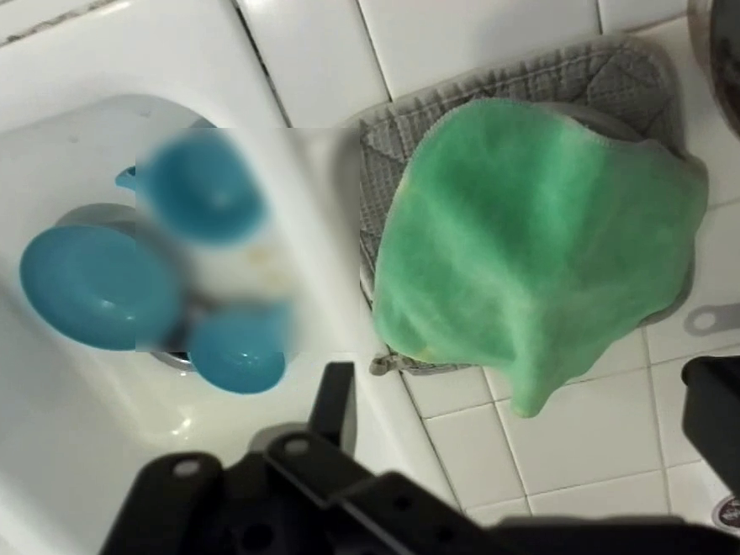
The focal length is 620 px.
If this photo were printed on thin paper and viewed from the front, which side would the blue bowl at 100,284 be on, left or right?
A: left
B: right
A

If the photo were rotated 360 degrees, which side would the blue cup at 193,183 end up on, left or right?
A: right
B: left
B

